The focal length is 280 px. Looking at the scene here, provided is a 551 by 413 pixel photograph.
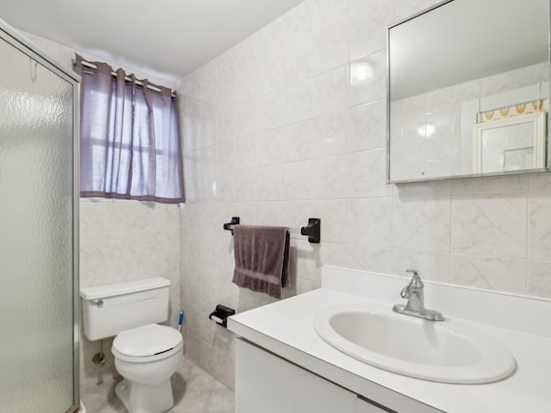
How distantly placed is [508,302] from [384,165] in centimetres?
60

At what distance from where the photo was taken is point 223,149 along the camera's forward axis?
75.1 inches

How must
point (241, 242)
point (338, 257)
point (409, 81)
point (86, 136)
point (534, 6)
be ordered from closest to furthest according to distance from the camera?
point (534, 6) → point (409, 81) → point (338, 257) → point (241, 242) → point (86, 136)

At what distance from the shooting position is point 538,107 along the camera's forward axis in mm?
799

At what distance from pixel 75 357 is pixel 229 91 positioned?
65.8 inches

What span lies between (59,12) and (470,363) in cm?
239

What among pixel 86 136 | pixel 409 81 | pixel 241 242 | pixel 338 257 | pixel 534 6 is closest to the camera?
pixel 534 6

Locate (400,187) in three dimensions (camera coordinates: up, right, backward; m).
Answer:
(0.08, 0.49, -1.09)

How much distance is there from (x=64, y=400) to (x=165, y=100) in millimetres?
1973

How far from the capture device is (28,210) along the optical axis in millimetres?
1079

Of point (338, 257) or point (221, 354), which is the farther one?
point (221, 354)

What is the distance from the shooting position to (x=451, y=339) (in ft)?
2.73

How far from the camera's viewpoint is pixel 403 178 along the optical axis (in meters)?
1.06

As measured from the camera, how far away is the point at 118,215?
6.70 feet

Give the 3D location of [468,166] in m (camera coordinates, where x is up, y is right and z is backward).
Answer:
(0.13, 0.64, -0.92)

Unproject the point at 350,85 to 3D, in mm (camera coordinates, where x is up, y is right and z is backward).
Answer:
(536, 332, -1244)

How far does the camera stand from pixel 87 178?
1.88m

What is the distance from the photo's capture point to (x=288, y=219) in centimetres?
150

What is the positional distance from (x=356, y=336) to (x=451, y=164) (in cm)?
68

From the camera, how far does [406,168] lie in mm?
1055

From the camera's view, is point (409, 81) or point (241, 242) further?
point (241, 242)

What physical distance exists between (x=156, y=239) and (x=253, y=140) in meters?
1.17

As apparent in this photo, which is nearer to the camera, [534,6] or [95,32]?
[534,6]
